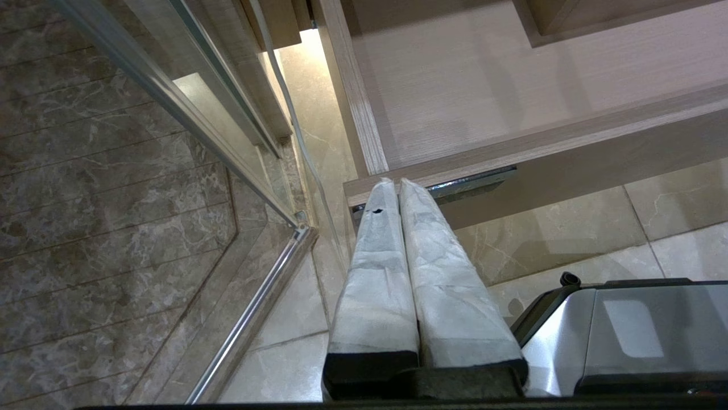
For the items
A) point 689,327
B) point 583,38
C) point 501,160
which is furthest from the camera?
point 583,38

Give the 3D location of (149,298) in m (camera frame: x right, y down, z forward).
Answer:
(-0.337, 0.139, 0.578)

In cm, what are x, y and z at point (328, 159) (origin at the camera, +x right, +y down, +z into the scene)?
(-6.1, -8.9, 64.7)

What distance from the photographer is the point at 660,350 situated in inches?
14.20

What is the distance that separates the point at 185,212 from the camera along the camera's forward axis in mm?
611

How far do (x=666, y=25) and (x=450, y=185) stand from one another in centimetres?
44.5

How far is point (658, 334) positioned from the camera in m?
0.364

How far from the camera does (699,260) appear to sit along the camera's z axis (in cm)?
60.7

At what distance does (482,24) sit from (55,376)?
0.768 m

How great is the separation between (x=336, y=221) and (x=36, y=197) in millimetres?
512

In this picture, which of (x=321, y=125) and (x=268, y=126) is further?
(x=321, y=125)

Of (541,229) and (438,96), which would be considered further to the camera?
(541,229)

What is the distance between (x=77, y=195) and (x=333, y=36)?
575mm

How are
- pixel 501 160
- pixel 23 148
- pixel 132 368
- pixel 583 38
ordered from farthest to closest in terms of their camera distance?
pixel 23 148 → pixel 132 368 → pixel 583 38 → pixel 501 160

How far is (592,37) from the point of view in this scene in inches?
16.83

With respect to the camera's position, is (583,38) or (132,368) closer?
(583,38)

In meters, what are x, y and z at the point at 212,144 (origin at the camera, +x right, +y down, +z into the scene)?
(-0.105, -0.046, 0.256)

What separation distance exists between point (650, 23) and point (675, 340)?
0.359 metres

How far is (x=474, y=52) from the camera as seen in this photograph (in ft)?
1.383

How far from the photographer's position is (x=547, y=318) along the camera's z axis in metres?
0.372

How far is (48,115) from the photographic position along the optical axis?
663 mm

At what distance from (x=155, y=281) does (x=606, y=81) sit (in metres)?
0.681

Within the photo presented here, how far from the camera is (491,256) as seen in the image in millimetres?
606
